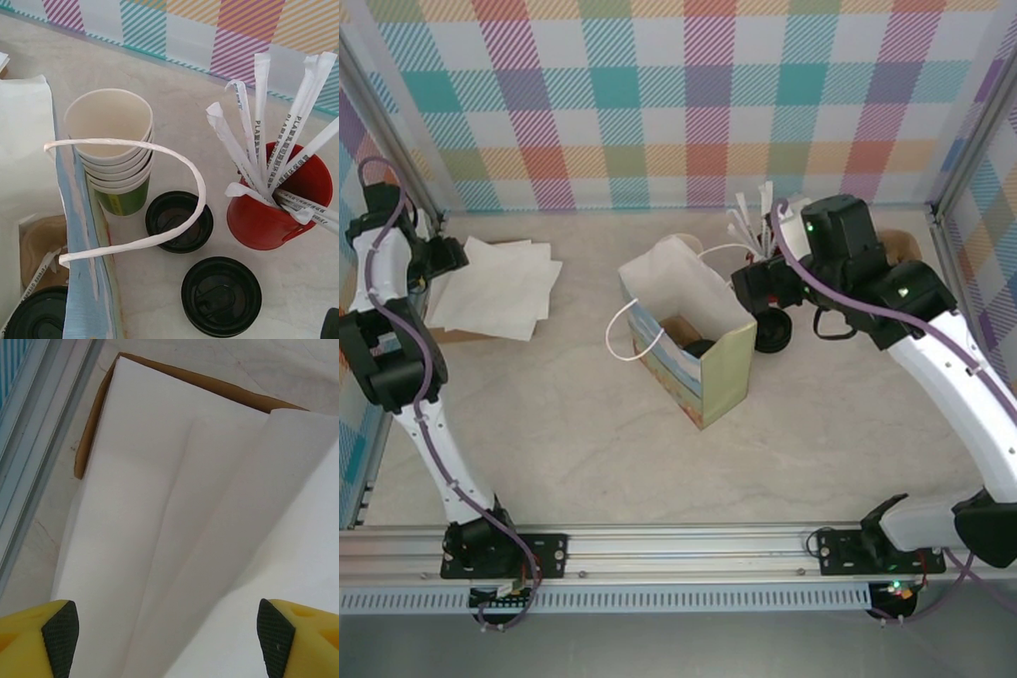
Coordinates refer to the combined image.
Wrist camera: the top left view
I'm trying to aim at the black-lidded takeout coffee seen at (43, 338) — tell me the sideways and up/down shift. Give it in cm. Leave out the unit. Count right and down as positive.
(-9.8, 16.0)
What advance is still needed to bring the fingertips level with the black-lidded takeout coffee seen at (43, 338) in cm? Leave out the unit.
13.7
